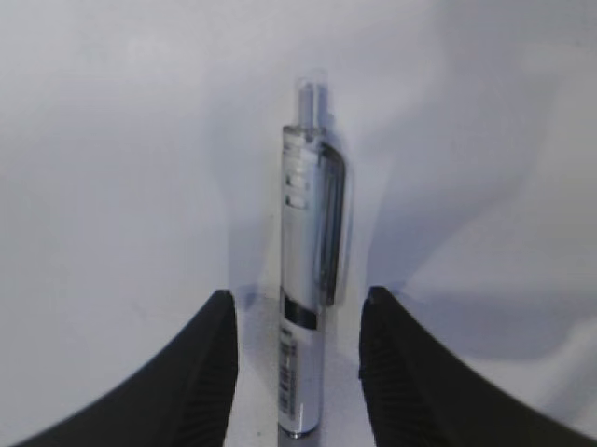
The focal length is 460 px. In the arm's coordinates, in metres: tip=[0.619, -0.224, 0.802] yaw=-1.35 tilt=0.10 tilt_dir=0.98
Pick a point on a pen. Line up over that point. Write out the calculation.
Pen: pixel (308, 270)
Going straight down, the gripper lands at: (296, 301)
Gap right in the image ≈ 0.003 m
Gap up in the image ≈ 0.011 m
Image right, in the arm's axes = (cos(yaw), sin(yaw)) = (cos(-1.35), sin(-1.35)) = (0.219, -0.976)
Image up, in the arm's axes = (-sin(yaw), cos(yaw)) = (0.976, 0.219)
Move = gap right × image right + gap up × image up = 0.003 × (0.219, -0.976) + 0.011 × (0.976, 0.219) = (0.011, -0.001) m
Target = tip + move = (0.619, -0.224) + (0.011, -0.001) = (0.630, -0.225) m
Length of the move = √(0.011² + (-0.001)²) = 0.011 m
Lined up before moving (within 0.02 m)? 0.011 < 0.02, so yes
